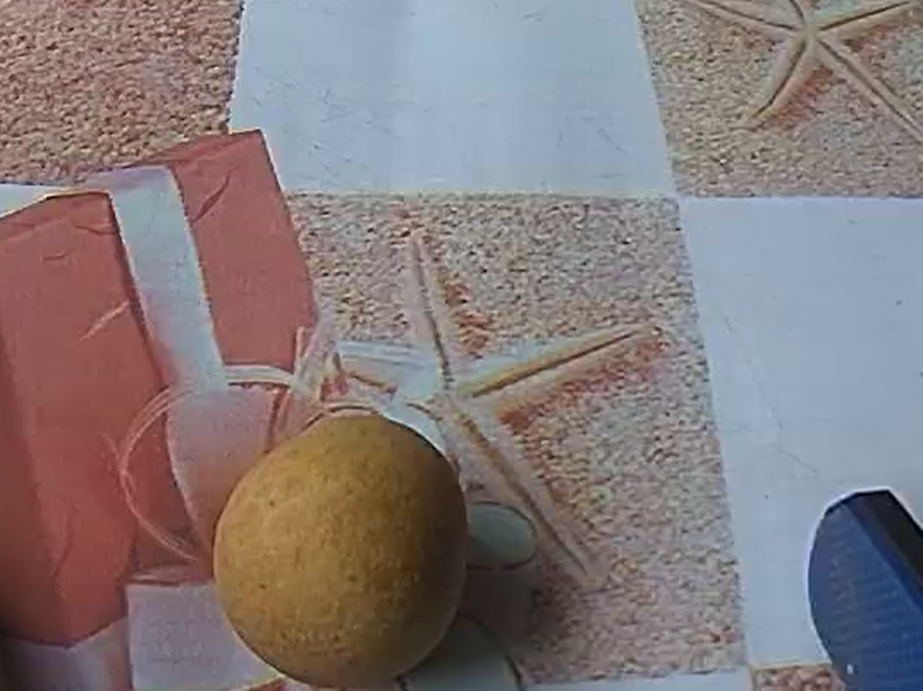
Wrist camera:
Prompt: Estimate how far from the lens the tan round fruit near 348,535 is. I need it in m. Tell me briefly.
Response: In camera coordinates, the tan round fruit near 348,535 has a depth of 0.093 m.

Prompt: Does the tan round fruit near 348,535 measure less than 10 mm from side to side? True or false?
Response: false

